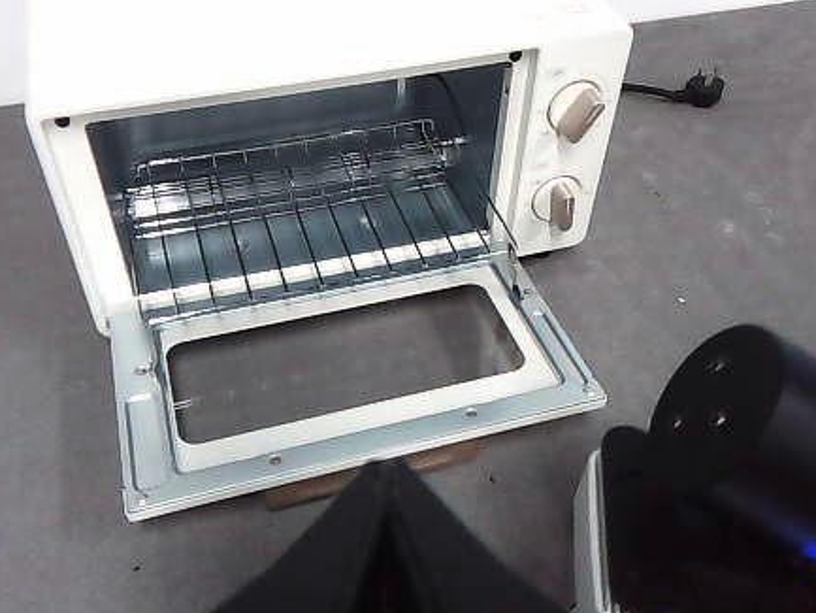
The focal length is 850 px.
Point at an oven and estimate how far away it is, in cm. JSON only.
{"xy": [310, 136], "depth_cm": 71.0}
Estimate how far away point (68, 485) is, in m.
0.536
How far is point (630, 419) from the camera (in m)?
0.574
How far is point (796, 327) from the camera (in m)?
0.635
